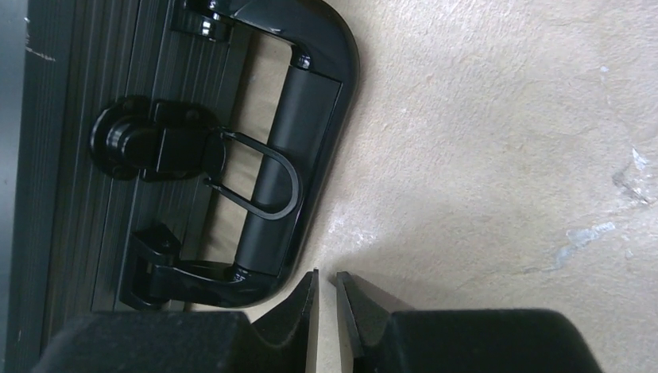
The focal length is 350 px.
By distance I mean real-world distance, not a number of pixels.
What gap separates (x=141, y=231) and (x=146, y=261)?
0.014 metres

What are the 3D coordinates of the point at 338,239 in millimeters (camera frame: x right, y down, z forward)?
(4, 24, 154)

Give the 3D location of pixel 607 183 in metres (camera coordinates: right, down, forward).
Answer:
(0.085, -0.001, 0.103)

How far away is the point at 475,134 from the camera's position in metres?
0.122

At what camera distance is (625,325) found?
0.341 feet

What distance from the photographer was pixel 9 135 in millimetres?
103

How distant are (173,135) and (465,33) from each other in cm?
11.3

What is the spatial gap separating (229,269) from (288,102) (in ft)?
0.265

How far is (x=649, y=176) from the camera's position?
98 millimetres

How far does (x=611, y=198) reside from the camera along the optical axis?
0.103 meters

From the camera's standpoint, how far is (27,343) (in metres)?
0.132

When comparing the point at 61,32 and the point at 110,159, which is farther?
the point at 110,159

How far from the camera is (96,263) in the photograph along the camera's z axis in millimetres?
141

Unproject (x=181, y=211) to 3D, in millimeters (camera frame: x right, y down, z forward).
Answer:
(-71, 12, 166)

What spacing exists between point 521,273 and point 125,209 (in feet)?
0.504

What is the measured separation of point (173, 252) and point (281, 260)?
0.153 feet

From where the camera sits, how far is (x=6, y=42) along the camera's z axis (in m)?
0.095

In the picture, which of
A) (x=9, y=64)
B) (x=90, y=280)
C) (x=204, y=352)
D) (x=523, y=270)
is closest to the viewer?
(x=204, y=352)

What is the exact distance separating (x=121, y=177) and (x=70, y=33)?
0.171 feet

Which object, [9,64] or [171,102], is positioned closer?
[9,64]

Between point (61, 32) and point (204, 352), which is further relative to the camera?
point (61, 32)

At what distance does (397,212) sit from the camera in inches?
5.47

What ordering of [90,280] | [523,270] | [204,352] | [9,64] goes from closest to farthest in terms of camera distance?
[204,352], [9,64], [523,270], [90,280]
